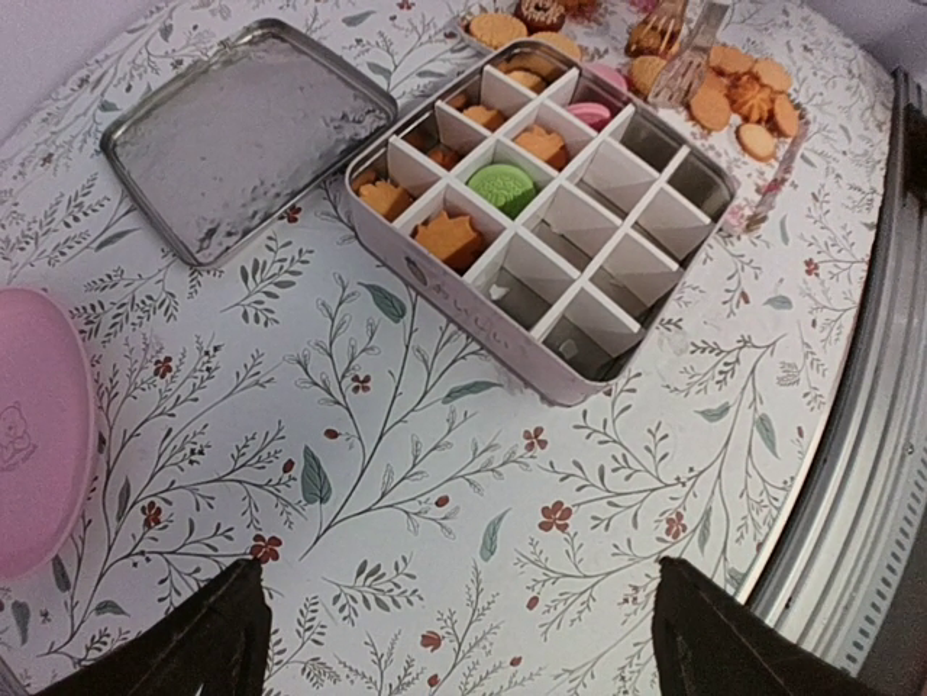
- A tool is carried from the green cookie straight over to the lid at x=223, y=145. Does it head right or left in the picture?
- Left
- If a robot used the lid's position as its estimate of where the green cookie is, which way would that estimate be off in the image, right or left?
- Left
